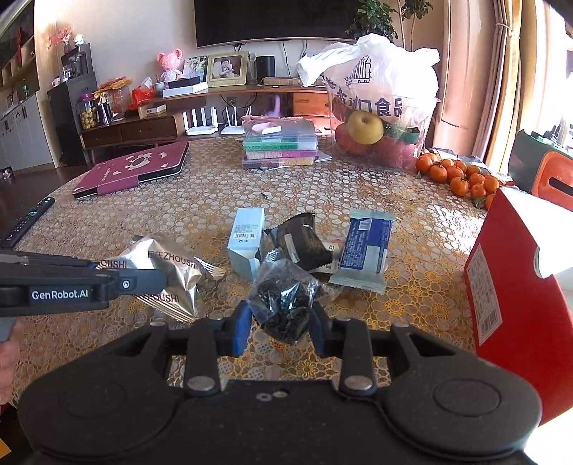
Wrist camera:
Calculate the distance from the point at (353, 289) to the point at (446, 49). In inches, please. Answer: That's roughly 65.4 inches.
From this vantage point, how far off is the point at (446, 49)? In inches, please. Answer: Estimated at 39.6 inches.
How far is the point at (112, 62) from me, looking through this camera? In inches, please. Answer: 64.6 inches.
